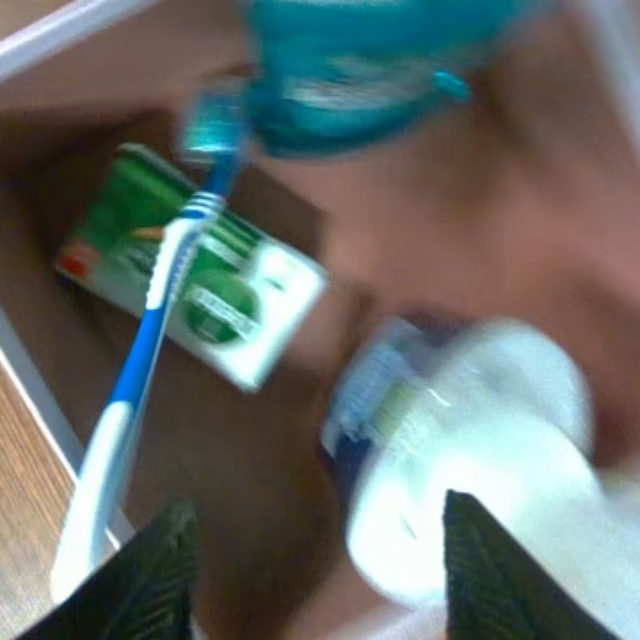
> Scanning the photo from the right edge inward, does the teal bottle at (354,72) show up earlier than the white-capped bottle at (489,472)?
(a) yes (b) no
(b) no
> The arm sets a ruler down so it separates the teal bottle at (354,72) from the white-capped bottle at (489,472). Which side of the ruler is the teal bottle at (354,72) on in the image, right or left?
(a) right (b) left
(b) left
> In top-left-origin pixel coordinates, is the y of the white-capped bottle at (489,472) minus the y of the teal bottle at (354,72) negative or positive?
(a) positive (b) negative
(a) positive
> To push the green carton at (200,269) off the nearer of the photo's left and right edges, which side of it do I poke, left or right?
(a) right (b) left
(a) right
